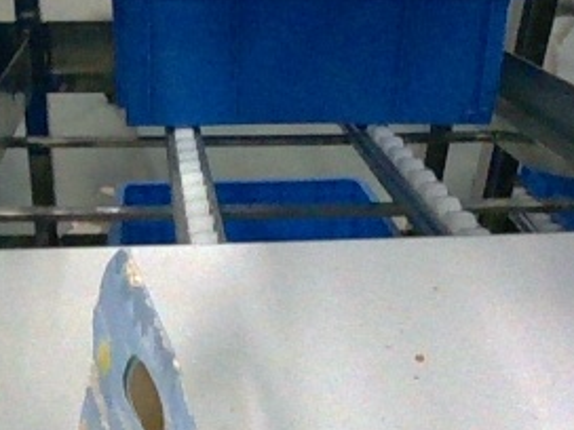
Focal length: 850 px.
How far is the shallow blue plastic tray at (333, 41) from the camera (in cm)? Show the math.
Real size ≈ 43.7 cm
Endpoints: (115, 41), (501, 41)
Size in pixels = 501 − 115 = 386 px
Depth = focal length × real size ÷ size in pixels = 850 × 43.7 ÷ 386 = 96.2 cm
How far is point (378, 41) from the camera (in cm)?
95.4
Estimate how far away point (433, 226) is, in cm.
77.5
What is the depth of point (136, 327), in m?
0.287
